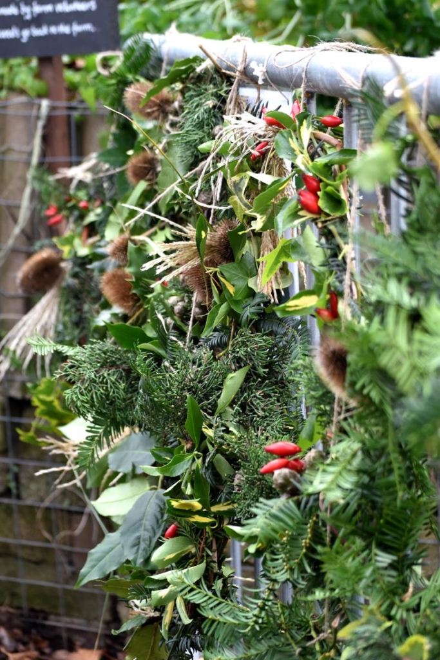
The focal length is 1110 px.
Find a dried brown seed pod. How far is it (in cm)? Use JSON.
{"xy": [332, 364], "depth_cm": 95.4}
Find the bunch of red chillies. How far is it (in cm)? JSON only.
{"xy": [283, 457], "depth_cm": 105.7}
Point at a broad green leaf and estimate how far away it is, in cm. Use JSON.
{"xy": [143, 526], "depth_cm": 131.5}
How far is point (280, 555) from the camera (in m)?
1.030
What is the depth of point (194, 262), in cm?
126.8
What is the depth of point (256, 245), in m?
1.262
